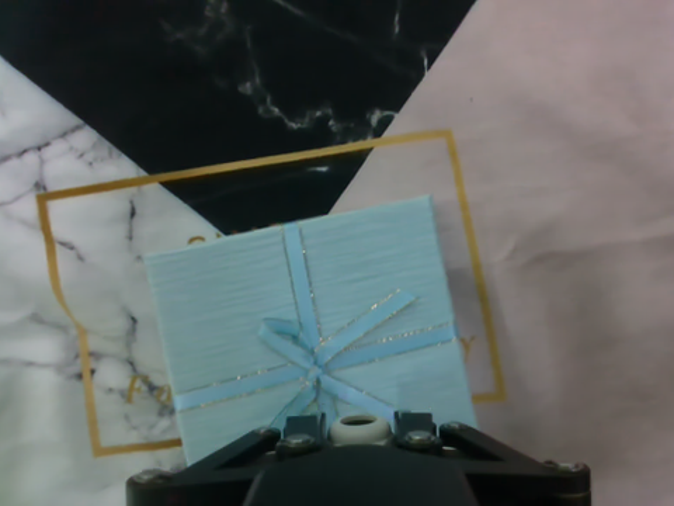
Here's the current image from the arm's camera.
Q: So how far is the surface at column 100, row 323 from the surface at column 61, row 163, in centimetres?
A: Roughly 10.0 cm.
Q: depth from camera for the surface at column 455, row 62
In centimetres, please.
A: Roughly 39.7 cm.
Q: Any idea how far the surface at column 516, row 280 is from the surface at column 455, row 62, in centimetres?
A: Roughly 14.3 cm.
Q: Compute the depth difference, the surface at column 61, row 163 minus the surface at column 249, row 264. In centimetres, please.
A: Roughly 5.7 cm.
Q: Find the distance between the surface at column 273, row 277 and the surface at column 249, row 264. In centimetres, please.
A: Roughly 1.4 cm.
Q: Of the two, the surface at column 516, row 280 and the surface at column 273, row 277, which is closest to the camera?
A: The surface at column 273, row 277.
